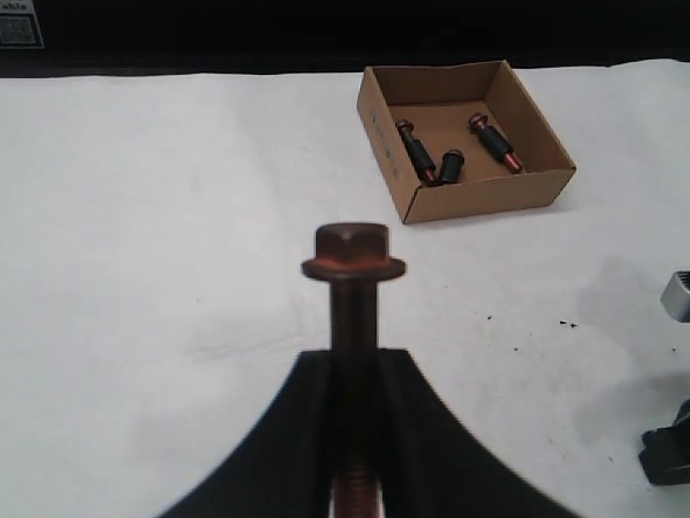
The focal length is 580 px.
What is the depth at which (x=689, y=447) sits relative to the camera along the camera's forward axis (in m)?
0.33

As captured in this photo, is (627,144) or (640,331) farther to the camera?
(627,144)

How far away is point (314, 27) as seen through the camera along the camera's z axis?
60.6 centimetres

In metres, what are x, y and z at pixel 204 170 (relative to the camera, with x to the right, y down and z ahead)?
(-0.119, -0.075, 0.486)

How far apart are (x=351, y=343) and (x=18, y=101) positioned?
0.50 m

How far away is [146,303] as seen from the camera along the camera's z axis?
41.0cm

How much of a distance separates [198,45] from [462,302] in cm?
38.1

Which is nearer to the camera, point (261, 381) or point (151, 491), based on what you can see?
point (151, 491)

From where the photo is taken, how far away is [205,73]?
0.58 metres

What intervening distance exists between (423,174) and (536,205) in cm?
10.6

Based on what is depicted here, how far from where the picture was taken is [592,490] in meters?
0.39

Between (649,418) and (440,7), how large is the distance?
1.481 ft

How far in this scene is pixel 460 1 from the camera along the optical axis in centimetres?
62.2

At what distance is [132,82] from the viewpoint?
1.743ft

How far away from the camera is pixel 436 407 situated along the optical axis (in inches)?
3.62

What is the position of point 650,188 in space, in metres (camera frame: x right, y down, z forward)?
(0.298, -0.069, 0.566)

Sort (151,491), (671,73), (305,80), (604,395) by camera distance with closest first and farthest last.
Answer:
(151,491), (604,395), (305,80), (671,73)

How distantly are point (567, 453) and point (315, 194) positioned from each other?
273 mm

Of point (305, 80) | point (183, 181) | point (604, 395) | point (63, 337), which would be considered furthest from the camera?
point (305, 80)

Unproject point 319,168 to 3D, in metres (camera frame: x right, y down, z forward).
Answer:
(-0.022, -0.080, 0.510)

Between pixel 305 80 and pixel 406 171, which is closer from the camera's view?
pixel 406 171

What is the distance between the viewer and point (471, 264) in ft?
1.56

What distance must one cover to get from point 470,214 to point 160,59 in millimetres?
348
